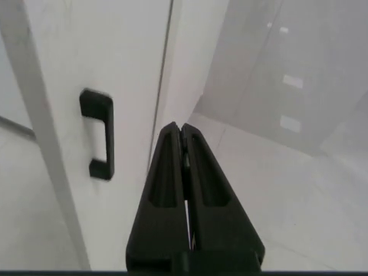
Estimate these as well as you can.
Give me the range from the camera to the surface at column 84, row 231. Answer: Around 25.3 centimeters
Is the surface at column 240, row 61 nearer the camera than the black handle located at column 99, row 145, or is it the reverse? Answer: The black handle located at column 99, row 145
I'd like to know which is nearer the camera: the surface at column 353, row 90 or the surface at column 74, row 227. Answer: The surface at column 74, row 227
How far is the black handle located at column 99, row 145 away from the surface at column 74, row 227? Answer: Around 8.8 centimeters
